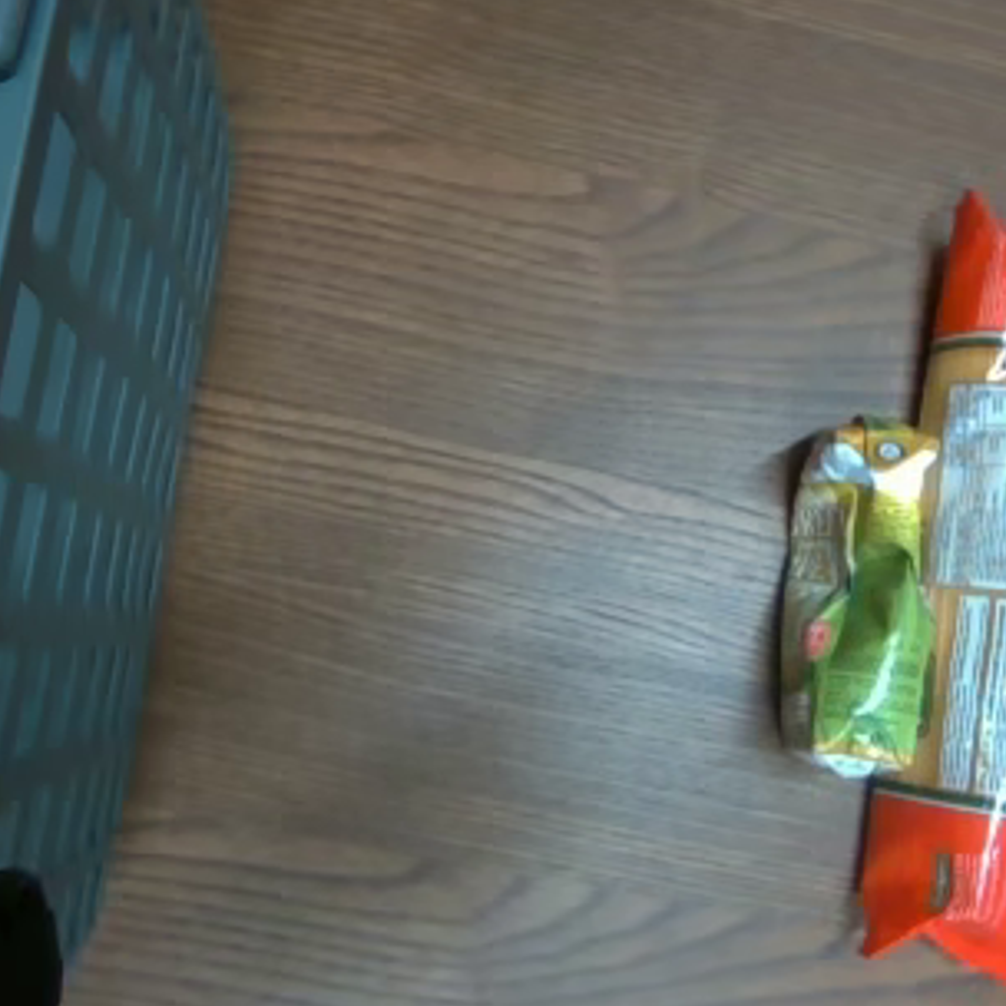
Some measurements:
Guess the length of the packet at (x=858, y=630). I need it in centimeters. Digits only.
13.0

